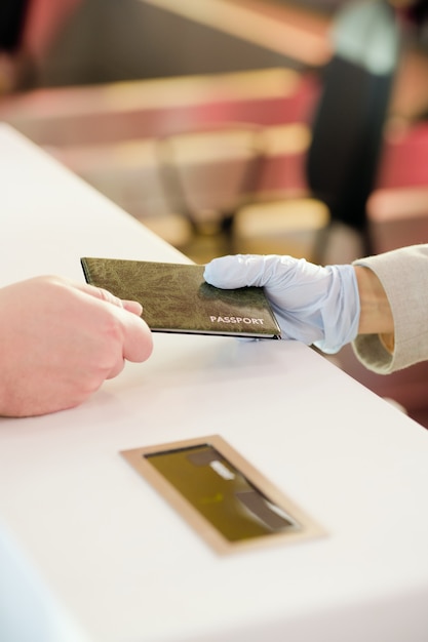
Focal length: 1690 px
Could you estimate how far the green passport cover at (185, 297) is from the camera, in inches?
roughly 42.2 inches
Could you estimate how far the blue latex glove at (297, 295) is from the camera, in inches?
roughly 45.0 inches
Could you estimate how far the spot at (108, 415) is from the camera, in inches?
roughly 39.4 inches
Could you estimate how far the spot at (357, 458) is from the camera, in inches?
roughly 38.3 inches
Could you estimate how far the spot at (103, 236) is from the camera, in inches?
roughly 49.4 inches
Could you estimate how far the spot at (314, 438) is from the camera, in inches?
roughly 38.9 inches
